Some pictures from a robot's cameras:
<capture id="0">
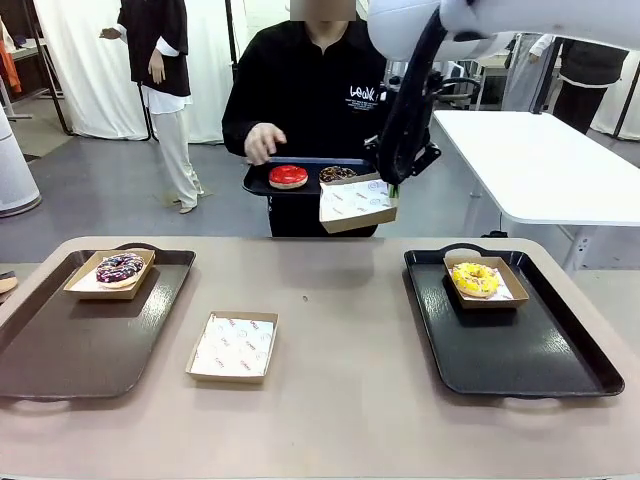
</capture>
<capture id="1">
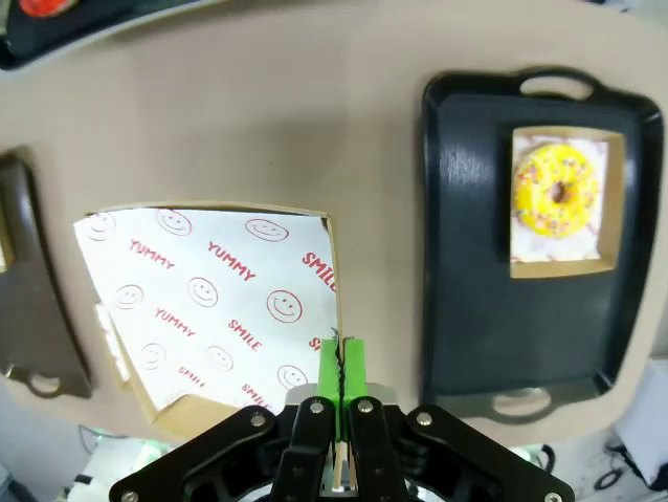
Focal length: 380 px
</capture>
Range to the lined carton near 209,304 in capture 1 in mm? approximately 161mm
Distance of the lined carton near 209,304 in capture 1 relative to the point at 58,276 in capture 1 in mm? approximately 434mm
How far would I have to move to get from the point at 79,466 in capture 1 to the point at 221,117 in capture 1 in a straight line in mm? approximately 2935mm
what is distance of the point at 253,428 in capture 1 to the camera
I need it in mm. approximately 92mm
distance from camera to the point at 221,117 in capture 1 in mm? approximately 357mm
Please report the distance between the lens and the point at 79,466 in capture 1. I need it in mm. approximately 1997mm
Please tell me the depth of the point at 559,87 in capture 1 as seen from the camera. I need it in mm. approximately 311mm
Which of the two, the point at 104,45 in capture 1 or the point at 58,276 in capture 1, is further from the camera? the point at 58,276 in capture 1
